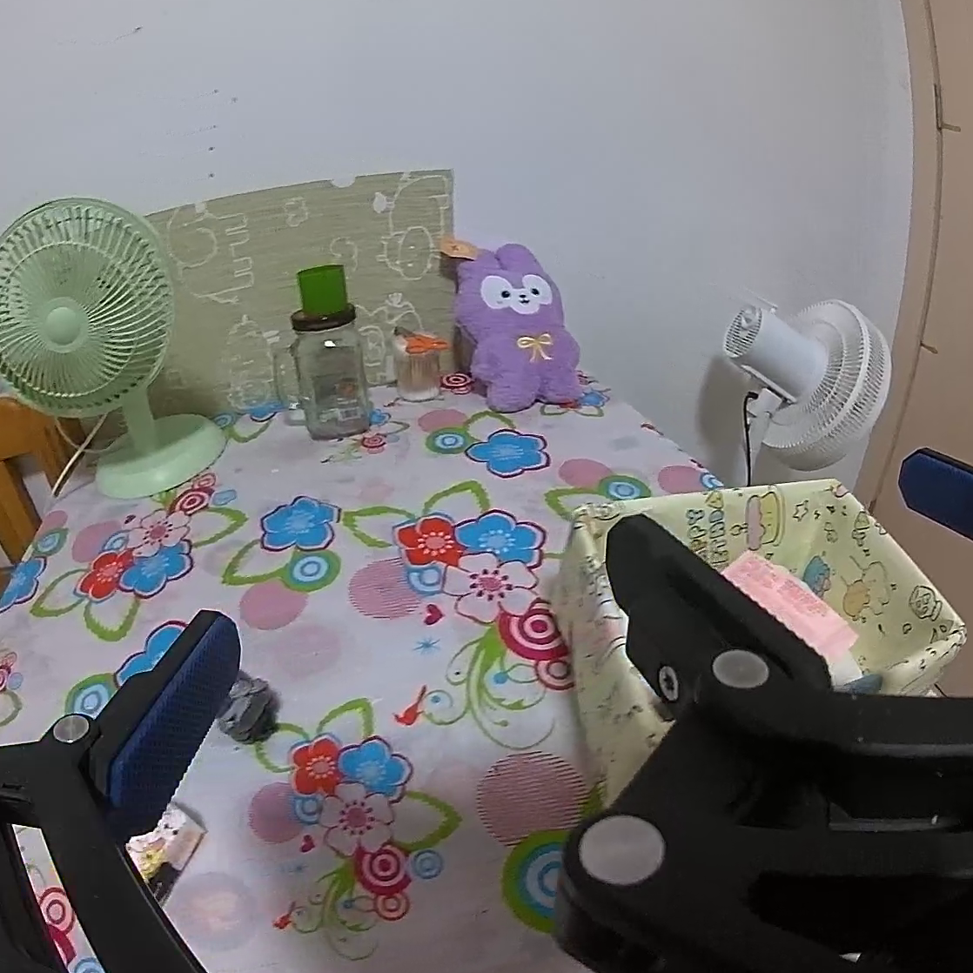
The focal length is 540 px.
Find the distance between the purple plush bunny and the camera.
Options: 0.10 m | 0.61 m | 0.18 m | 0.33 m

0.61 m

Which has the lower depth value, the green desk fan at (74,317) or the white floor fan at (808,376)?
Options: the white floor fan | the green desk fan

the green desk fan

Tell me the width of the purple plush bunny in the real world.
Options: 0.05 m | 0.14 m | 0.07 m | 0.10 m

0.14 m

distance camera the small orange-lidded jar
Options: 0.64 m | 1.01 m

0.64 m

